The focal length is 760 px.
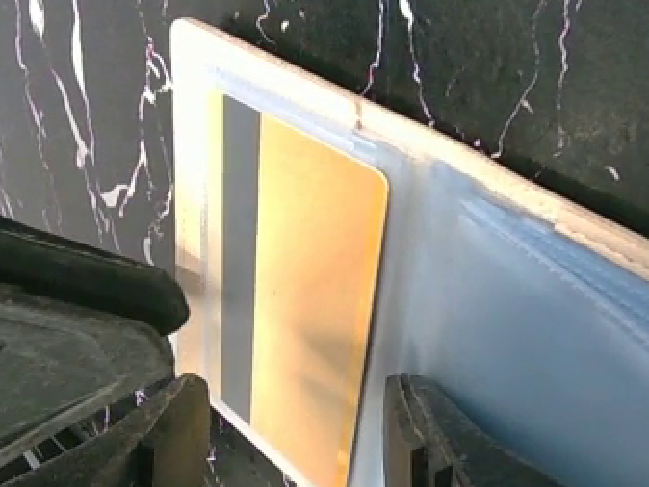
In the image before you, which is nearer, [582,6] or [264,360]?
[582,6]

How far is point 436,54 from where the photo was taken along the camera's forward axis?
125 mm

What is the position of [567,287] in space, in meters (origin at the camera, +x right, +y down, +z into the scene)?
(0.035, 0.006, 0.109)

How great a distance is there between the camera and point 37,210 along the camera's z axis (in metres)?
0.30

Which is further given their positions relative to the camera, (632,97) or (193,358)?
(193,358)

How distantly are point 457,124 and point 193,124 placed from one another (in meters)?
0.07

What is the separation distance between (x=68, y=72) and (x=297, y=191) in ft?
0.39

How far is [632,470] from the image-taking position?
0.346ft

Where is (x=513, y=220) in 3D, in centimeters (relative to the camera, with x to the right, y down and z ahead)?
(2.9, -0.3, 11.6)

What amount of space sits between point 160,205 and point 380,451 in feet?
0.32

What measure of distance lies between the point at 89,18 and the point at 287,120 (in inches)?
3.83

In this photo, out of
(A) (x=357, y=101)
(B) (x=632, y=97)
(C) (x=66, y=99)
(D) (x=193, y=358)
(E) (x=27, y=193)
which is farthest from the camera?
(E) (x=27, y=193)

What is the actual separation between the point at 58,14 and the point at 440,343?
164mm

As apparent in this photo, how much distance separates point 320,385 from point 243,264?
0.109ft

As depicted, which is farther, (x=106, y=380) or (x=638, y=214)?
(x=106, y=380)

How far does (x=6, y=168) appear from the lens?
31.3cm

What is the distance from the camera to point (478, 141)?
0.12 m

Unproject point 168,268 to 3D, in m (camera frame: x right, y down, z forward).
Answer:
(-0.046, 0.008, 0.226)

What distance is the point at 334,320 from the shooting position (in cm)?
15.6

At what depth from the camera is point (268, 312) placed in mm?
174

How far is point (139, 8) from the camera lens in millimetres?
193

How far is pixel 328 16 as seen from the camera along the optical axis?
0.466 feet

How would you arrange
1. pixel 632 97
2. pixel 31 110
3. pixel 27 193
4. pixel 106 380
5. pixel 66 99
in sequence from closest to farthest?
pixel 632 97
pixel 106 380
pixel 66 99
pixel 31 110
pixel 27 193
